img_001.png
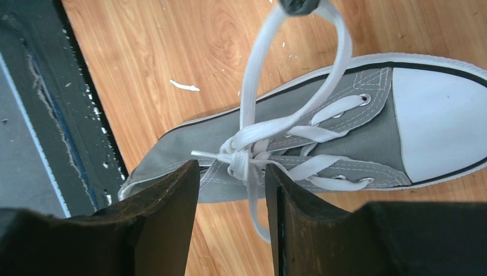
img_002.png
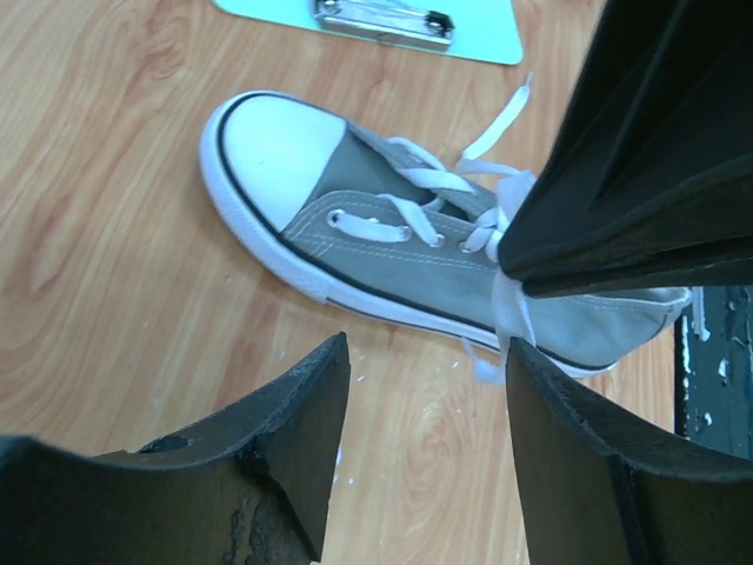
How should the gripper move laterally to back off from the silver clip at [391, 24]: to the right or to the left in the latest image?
right
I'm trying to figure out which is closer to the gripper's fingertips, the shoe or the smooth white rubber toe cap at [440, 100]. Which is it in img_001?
shoe
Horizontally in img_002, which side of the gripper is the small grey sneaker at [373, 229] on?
left
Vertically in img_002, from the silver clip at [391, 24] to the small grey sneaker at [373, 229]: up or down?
down
